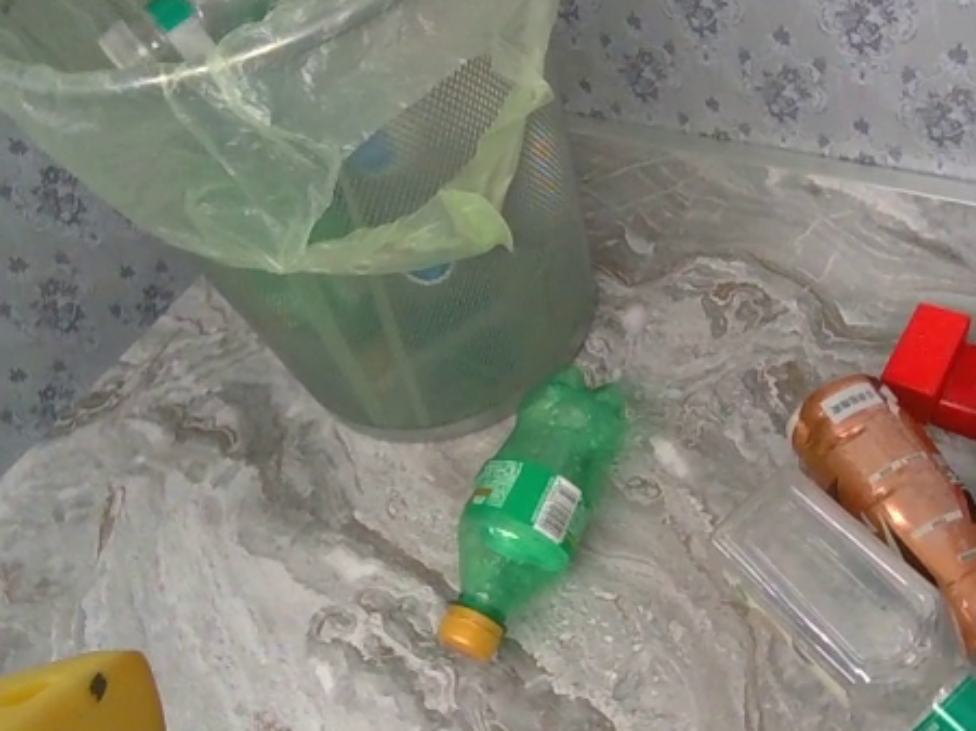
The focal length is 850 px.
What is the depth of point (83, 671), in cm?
8.4
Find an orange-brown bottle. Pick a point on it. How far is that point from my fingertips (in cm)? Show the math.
Where the fingertips would meet: at (575, 686), depth ≈ 9.3 cm
Orange-brown bottle: at (909, 496), depth ≈ 38.2 cm
Forward = object depth - fingertip depth = 38.2 - 9.3 = 28.9 cm
Right of the fingertips ≈ 15.5 cm
Down from the fingertips ≈ 2.4 cm
Straight-line distance = √(forward² + right² + down²) = √(28.9² + 15.5² + 2.4²) = 32.9 cm
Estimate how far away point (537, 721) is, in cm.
41.3
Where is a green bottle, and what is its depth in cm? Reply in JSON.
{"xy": [544, 500], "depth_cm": 42.3}
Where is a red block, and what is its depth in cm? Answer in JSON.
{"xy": [948, 366], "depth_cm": 45.2}
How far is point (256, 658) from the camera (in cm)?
46.7
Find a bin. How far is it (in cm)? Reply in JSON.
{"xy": [412, 323], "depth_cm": 44.0}
